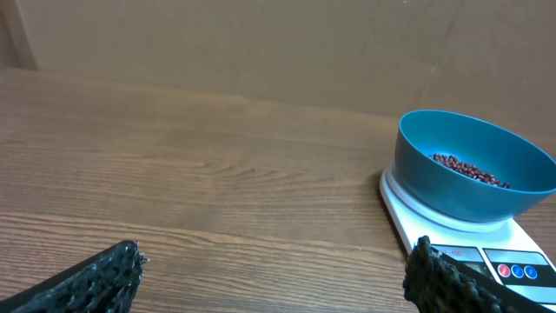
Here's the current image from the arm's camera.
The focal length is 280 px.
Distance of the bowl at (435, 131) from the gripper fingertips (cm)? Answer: 37.9 centimeters
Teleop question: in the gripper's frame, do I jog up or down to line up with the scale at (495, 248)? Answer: down
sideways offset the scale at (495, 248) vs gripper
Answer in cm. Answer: right by 23.4 centimeters
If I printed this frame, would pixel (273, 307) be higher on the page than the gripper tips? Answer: no
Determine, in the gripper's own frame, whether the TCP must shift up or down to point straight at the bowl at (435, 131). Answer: down
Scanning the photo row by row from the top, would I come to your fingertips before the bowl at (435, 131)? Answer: no
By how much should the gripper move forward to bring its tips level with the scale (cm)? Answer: 15.7 centimeters
